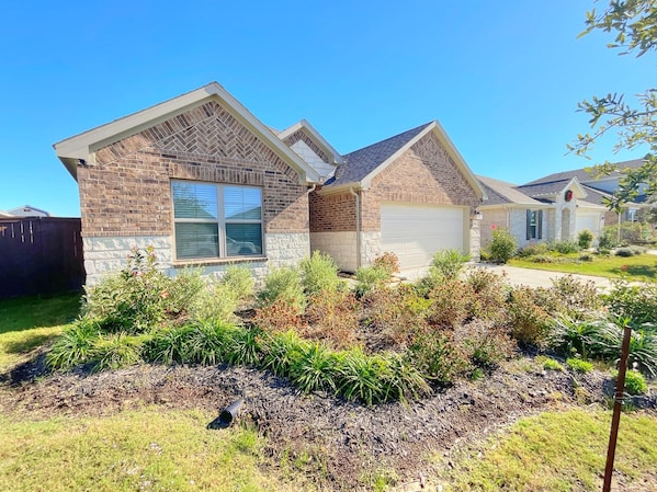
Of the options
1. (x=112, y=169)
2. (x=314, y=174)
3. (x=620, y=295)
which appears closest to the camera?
(x=620, y=295)

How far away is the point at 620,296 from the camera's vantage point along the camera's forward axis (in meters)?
5.24

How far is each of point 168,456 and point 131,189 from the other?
590cm

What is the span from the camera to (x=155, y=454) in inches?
97.5

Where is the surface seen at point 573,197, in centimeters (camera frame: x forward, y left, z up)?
(2087, -1755, 348)

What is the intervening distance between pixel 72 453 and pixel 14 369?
294 centimetres

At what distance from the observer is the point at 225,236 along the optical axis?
7.71 m

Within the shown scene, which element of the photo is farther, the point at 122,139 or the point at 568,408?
the point at 122,139

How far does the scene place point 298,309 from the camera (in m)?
5.37

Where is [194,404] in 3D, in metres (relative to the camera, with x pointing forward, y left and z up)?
(3.26, 1.55, -1.84)

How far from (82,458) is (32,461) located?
43 centimetres

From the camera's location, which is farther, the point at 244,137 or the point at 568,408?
the point at 244,137

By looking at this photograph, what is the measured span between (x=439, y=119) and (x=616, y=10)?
38.1 feet

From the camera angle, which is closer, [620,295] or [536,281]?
[620,295]

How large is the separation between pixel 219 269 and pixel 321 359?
4.89 meters

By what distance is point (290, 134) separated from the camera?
1305cm

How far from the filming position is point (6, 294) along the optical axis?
7.86 m

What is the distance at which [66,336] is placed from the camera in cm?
428

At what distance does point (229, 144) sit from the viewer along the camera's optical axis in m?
7.65

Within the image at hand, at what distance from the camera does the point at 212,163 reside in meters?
7.35

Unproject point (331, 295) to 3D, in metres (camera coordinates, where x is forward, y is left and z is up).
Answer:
(5.92, -0.07, -1.02)

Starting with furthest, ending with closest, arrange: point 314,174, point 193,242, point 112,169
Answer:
point 314,174
point 193,242
point 112,169

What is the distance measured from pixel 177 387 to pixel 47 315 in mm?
5718
